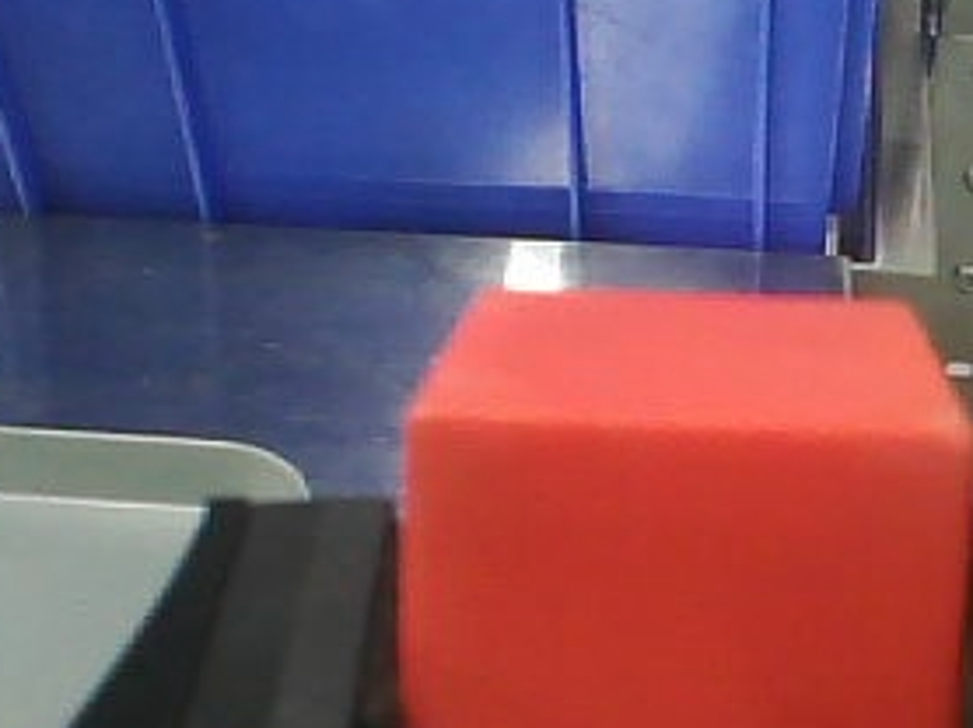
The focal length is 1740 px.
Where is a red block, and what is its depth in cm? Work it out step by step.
Location: (687, 505)
Edges: (399, 602), (961, 632)
Size in pixels = sqrt((961 - 399)**2 + (632 - 602)**2) = 563 px
Actual size ~ 3.4 cm
Depth = focal length * actual size / size in pixels = 1740 * 3.4 / 563 = 10.5 cm
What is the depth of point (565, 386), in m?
0.106
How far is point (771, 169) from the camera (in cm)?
57.3
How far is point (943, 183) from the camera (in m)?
0.697
